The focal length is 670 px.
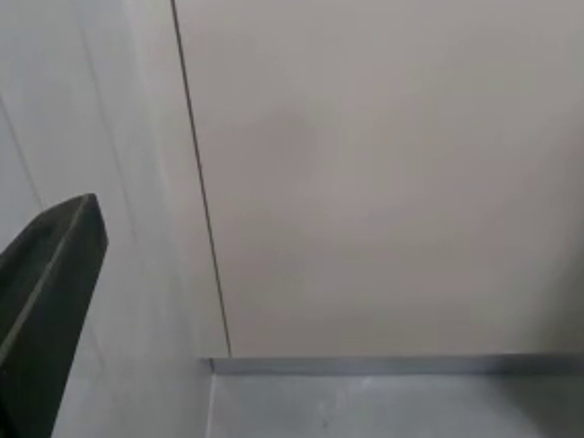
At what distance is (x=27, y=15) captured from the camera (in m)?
0.275

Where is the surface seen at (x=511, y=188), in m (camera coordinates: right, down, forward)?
(0.190, -0.027, 0.578)

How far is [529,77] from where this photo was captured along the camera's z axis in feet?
1.655

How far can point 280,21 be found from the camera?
46.2 centimetres

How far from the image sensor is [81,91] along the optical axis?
0.338m

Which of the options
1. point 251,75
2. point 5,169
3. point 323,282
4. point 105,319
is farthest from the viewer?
point 323,282

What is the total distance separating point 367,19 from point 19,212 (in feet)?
0.941

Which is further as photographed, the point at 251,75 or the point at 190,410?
the point at 190,410

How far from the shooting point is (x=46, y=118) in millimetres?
297

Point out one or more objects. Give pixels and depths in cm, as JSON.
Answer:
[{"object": "closed door", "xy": [430, 110], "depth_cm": 52.3}]

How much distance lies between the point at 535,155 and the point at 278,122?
21.6 centimetres

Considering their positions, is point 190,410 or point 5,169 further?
point 190,410

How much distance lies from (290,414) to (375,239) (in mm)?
296

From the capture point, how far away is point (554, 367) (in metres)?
0.839

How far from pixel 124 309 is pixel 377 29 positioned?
0.842 feet

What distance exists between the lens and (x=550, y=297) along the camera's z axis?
2.218ft

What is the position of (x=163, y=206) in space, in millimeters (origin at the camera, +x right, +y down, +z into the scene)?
(-104, -10, 552)

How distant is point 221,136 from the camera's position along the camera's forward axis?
537mm
